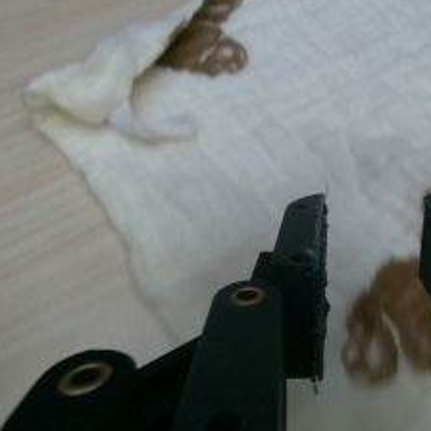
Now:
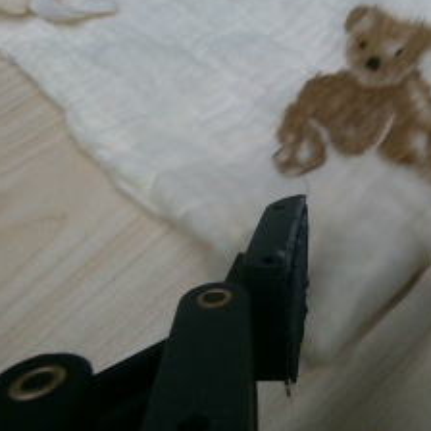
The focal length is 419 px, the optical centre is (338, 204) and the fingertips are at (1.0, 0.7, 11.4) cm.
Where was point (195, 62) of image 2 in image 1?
[268, 219]
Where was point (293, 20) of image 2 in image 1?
[367, 184]
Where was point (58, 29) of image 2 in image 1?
[133, 146]
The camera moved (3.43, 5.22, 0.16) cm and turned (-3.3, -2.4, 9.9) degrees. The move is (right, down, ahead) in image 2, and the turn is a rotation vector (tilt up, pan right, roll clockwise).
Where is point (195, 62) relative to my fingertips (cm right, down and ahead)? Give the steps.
Match in image 1: (268, 219)
Lens distortion: small
With the camera's turn undone = (268, 219) rotated by (3.3, 2.4, -9.9) degrees = (287, 205)
Shift in y = 205 - 62 = 143 px
Pixels from centre = 205 - 204 = 1 px
Depth = (focal length × move down - pixels from centre × move ahead) / shift = (419 × 5.22 - 1 × 0.16) / 143 = (2187.18 - 0.16) / 143 = 2187.02 / 143 = 15.3 cm
Right of the camera = (x - centre x) × depth / focal length = (195 - 338) × 15.3 / 419 = -5.2 cm
Down from the camera = (y - centre y) × depth / focal length = (62 - 204) × 15.3 / 419 = -5.2 cm
From the fingertips = (right, down, depth) - fingertips = (-5.2, -5.2, 15.3) - (1.0, 0.7, 11.4) = (-6.2, -5.9, 3.9) cm
Is that point where the fingertips would close? no
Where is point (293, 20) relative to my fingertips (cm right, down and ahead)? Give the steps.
Match in image 1: (367, 184)
Lens distortion: small
With the camera's turn undone = (367, 184) rotated by (3.3, 2.4, -9.9) degrees = (379, 153)
Shift in y = 153 - 20 = 133 px
Pixels from centre = 153 - 204 = -51 px
Depth = (focal length × move down - pixels from centre × move ahead) / shift = (419 × 5.22 - (-51) × 0.16) / 133 = (2187.18 - (-8.16)) / 133 = 2195.34 / 133 = 16.5 cm
Right of the camera = (x - centre x) × depth / focal length = (293 - 338) × 16.5 / 419 = -1.8 cm
Down from the camera = (y - centre y) × depth / focal length = (20 - 204) × 16.5 / 419 = -7.2 cm
From the fingertips = (right, down, depth) - fingertips = (-1.8, -7.2, 16.5) - (1.0, 0.7, 11.4) = (-2.8, -7.9, 5.1) cm
Is that point where the fingertips would close? no
